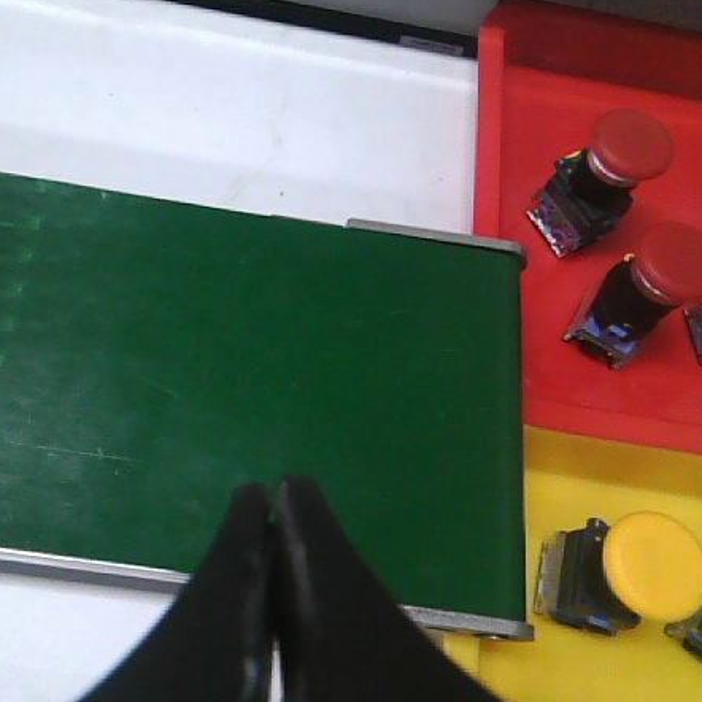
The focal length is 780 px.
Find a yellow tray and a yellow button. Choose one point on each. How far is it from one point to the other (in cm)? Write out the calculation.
Yellow tray: at (634, 677), depth: about 33.5 cm
Yellow button: at (655, 561), depth: about 27.9 cm
Difference in the image plane: about 6.8 cm
Depth difference = 33.5 - 27.9 = 5.6 cm
Distance = sqrt(difference in the image plane^2 + depth difference^2) = sqrt(6.8^2 + 5.6^2) = 8.8 cm
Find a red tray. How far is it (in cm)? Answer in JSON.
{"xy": [559, 65], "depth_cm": 46.2}
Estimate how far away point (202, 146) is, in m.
0.427
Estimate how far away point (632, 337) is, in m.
0.366
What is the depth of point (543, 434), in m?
0.348
